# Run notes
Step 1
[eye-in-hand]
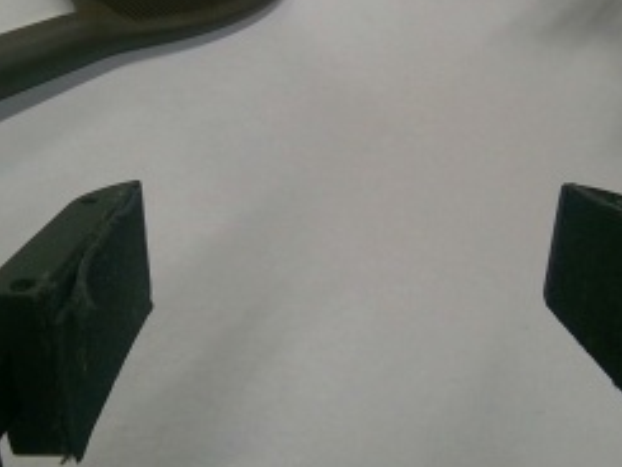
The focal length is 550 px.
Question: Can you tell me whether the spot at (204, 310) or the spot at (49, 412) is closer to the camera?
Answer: the spot at (49, 412)

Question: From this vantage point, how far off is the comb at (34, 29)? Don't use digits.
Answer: one hundred eighty-two millimetres

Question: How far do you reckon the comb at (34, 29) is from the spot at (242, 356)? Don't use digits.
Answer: one hundred thirty-one millimetres

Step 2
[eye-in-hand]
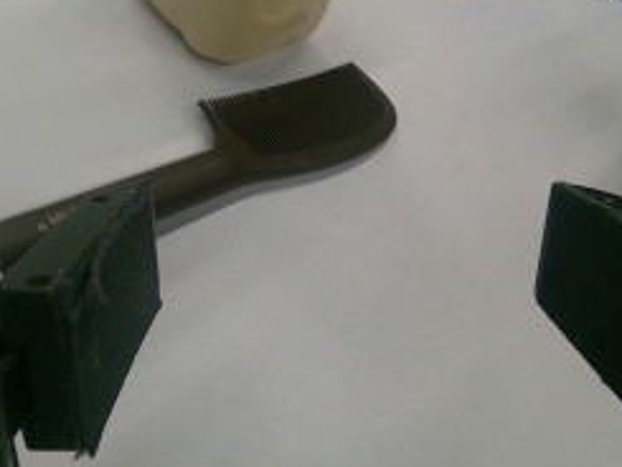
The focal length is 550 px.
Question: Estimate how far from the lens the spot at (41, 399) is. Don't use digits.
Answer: seventy millimetres

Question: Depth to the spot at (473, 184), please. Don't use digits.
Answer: two hundred ninety-three millimetres

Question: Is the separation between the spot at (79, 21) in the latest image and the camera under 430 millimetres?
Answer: yes

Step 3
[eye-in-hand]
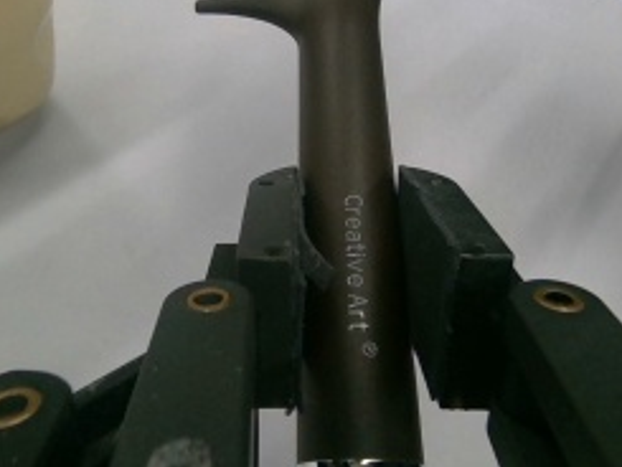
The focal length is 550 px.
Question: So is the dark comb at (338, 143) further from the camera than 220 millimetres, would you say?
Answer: no

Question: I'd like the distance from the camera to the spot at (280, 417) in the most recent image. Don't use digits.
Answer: one hundred sixty-eight millimetres

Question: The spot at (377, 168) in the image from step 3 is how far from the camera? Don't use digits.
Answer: ninety-five millimetres

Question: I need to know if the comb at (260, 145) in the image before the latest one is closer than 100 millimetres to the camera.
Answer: no

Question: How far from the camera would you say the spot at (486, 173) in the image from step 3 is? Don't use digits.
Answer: two hundred fifty-five millimetres

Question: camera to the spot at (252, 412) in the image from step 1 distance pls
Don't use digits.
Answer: one hundred fifty-eight millimetres

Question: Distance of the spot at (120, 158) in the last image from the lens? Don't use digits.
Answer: one hundred ninety-six millimetres

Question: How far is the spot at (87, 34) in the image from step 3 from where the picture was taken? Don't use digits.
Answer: two hundred twenty-three millimetres

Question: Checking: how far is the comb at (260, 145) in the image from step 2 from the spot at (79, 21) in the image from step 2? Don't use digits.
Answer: one hundred millimetres

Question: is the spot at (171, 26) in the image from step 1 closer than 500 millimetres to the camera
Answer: yes

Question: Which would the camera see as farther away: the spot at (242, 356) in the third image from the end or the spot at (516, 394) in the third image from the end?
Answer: the spot at (516, 394) in the third image from the end

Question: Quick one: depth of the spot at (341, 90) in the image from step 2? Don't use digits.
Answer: two hundred eighty-two millimetres

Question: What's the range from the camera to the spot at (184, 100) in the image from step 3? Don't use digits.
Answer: two hundred twenty-one millimetres

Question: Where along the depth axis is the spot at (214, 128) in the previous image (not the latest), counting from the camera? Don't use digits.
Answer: two hundred thirty millimetres

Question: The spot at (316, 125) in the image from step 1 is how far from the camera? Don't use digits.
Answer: two hundred twenty-three millimetres

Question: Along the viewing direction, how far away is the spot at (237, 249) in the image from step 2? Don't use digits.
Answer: two hundred fourteen millimetres

